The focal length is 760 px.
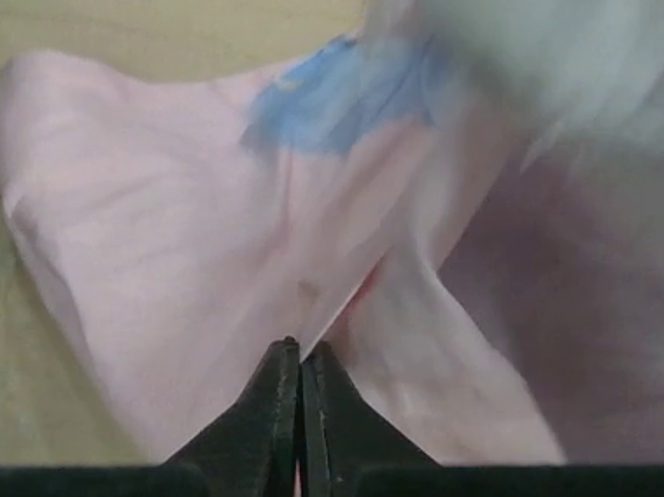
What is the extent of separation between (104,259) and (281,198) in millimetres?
55

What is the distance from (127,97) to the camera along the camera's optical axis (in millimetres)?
244

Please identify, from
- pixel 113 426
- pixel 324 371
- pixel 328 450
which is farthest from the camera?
pixel 113 426

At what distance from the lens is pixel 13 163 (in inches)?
8.93

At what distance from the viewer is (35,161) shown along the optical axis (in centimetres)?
22.6

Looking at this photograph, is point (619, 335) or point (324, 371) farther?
point (619, 335)

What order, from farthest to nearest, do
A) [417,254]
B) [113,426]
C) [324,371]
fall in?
[113,426] → [417,254] → [324,371]

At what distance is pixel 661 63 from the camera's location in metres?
0.138

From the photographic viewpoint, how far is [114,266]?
0.221m

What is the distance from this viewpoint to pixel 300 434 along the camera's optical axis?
9.7 centimetres

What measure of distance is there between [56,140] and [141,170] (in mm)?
27

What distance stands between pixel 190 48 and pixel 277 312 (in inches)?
4.25

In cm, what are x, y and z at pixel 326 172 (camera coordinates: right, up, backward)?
(-0.2, 2.3, -23.0)

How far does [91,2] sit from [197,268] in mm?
113

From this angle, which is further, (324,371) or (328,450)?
(324,371)

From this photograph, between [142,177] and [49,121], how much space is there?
3.3 centimetres

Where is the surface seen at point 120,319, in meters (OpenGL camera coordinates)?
(-0.060, -0.020, -0.215)

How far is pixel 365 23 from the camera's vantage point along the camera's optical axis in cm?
26.8

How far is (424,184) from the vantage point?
197 mm

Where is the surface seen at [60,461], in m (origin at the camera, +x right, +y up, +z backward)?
(-0.079, -0.062, -0.220)

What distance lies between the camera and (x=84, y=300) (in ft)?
0.702

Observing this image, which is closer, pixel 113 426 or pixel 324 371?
pixel 324 371

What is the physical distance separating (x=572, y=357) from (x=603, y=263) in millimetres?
31
